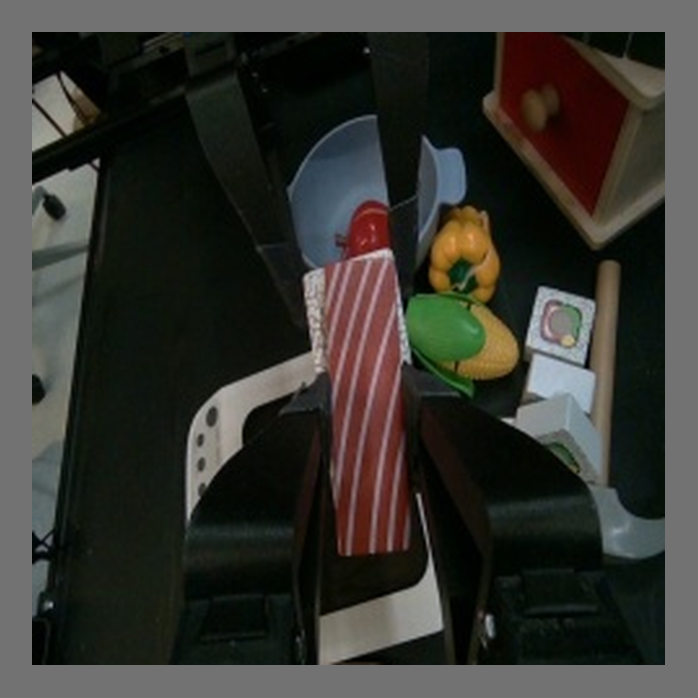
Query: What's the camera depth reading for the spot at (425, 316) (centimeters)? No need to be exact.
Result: 29 centimetres.
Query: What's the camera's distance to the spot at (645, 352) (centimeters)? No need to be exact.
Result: 28 centimetres.
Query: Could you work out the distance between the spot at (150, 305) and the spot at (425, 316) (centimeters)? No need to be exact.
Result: 27 centimetres.
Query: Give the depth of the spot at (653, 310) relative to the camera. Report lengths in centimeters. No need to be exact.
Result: 29 centimetres.
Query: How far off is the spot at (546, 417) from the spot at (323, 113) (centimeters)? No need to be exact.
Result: 32 centimetres.
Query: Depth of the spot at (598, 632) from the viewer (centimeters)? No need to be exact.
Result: 6 centimetres.
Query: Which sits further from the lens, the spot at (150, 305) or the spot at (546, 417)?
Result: The spot at (150, 305).
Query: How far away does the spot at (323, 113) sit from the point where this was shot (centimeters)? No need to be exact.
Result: 43 centimetres.
